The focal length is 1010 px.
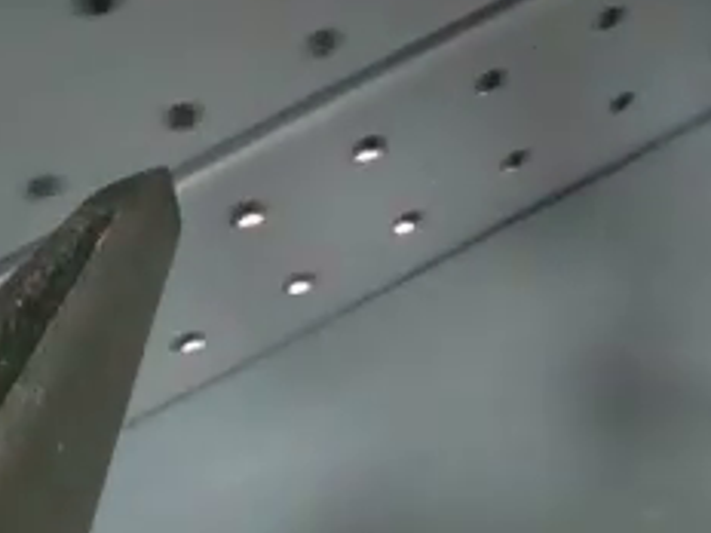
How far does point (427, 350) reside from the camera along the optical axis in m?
0.20

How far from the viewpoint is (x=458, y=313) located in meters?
0.20

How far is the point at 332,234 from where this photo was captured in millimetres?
193

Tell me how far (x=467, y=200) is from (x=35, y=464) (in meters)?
0.12

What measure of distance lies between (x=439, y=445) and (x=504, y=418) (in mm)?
13

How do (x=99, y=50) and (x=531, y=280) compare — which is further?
(x=531, y=280)

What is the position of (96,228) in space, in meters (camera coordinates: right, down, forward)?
(-0.027, -0.004, 0.111)

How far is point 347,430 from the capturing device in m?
0.20

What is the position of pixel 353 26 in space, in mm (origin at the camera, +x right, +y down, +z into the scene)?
(1, -38, 162)

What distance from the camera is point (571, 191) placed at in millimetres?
211

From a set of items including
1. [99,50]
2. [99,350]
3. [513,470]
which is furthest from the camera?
[513,470]

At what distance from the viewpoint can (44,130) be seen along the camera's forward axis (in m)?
0.15

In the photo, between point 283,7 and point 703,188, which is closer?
point 283,7

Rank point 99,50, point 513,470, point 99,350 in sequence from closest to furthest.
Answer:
1. point 99,350
2. point 99,50
3. point 513,470

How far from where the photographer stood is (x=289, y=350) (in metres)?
0.21

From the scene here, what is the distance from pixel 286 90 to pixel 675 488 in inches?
3.76

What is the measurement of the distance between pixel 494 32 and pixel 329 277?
59mm

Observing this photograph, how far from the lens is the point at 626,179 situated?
0.21 meters

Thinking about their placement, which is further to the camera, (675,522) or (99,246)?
(675,522)

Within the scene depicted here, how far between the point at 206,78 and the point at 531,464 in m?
0.09

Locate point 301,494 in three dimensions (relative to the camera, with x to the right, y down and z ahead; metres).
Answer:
(-0.009, 0.043, 0.194)

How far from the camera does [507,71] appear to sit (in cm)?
18.0
